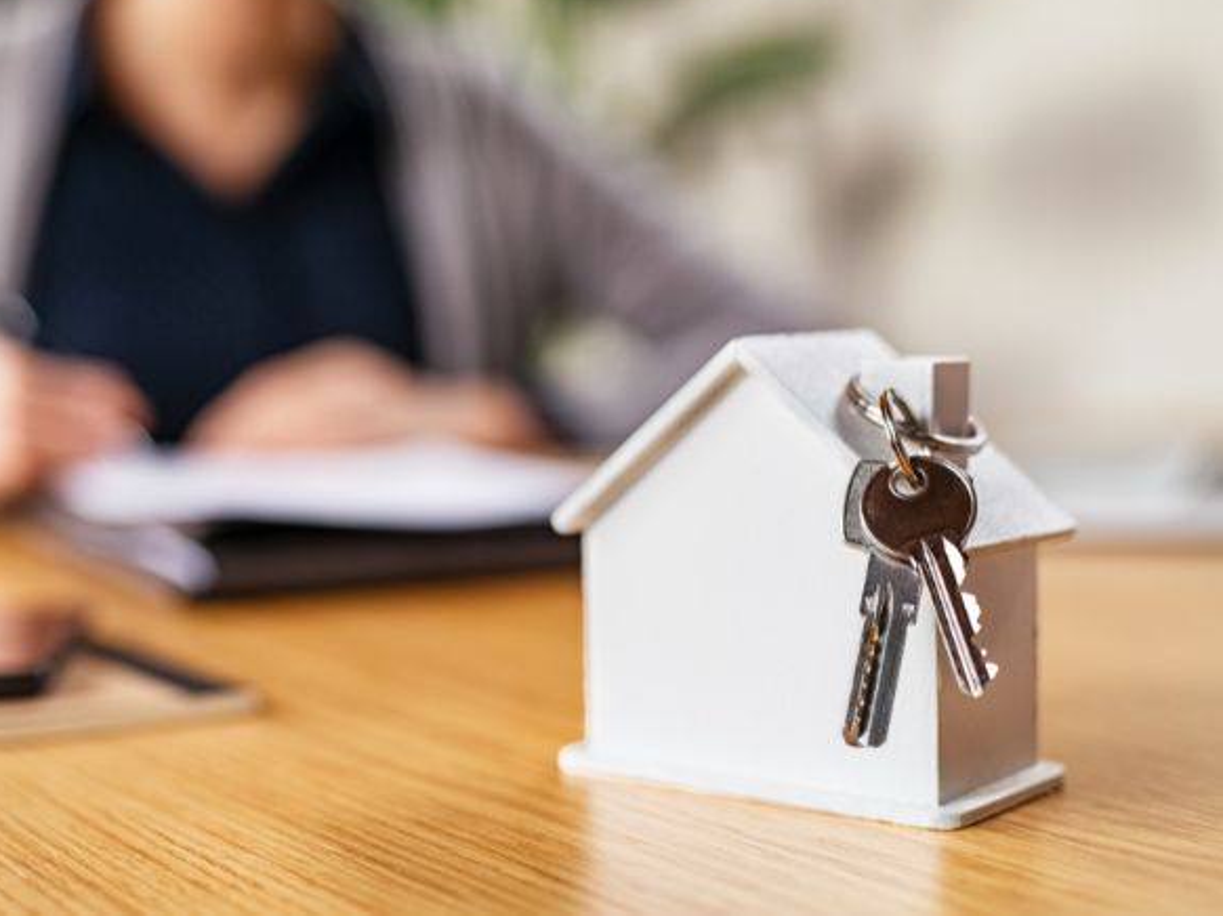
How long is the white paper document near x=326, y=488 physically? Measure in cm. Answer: 27.9 cm
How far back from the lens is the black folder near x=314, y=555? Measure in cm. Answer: 122.4 cm
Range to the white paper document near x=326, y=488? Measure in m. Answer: 1.345 m
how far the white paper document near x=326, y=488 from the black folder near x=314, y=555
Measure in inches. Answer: 4.9 in
